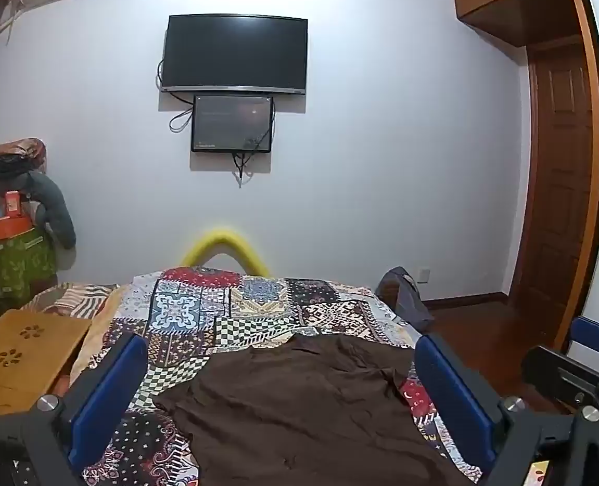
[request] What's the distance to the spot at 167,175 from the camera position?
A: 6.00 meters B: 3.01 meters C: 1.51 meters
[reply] C: 1.51 meters
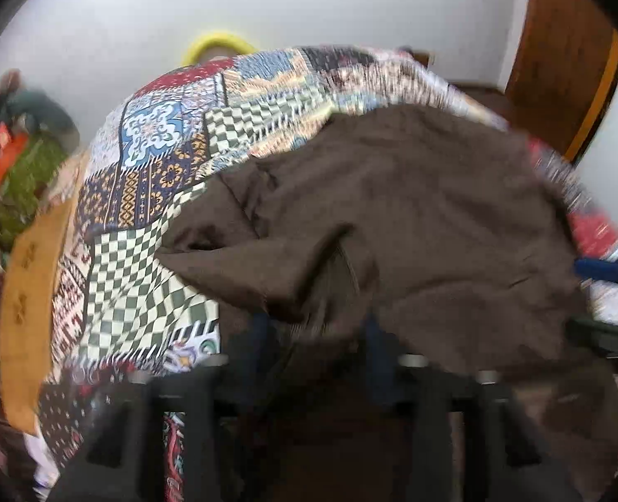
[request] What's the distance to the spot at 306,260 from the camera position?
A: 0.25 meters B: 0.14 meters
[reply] B: 0.14 meters
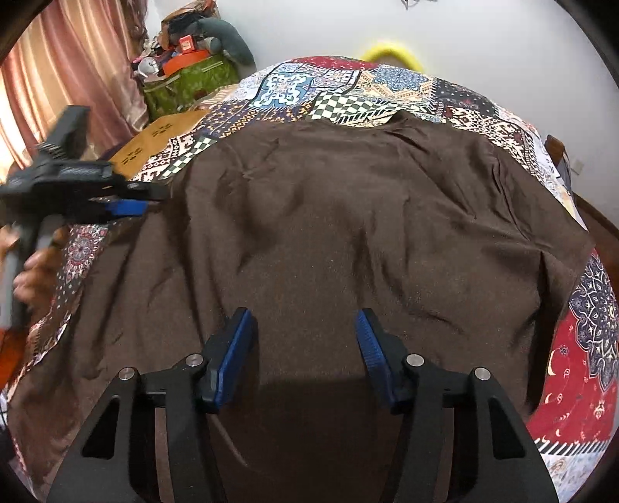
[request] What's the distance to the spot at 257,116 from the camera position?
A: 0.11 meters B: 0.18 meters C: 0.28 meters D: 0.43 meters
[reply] D: 0.43 meters
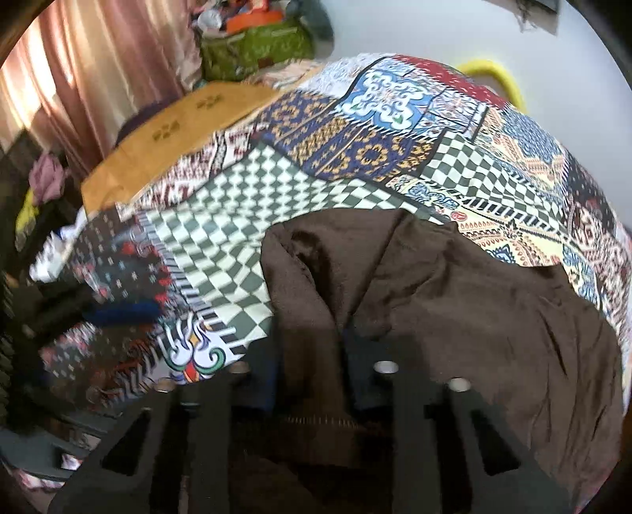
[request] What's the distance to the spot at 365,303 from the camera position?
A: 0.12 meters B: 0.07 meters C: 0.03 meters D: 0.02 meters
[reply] A: 0.12 meters
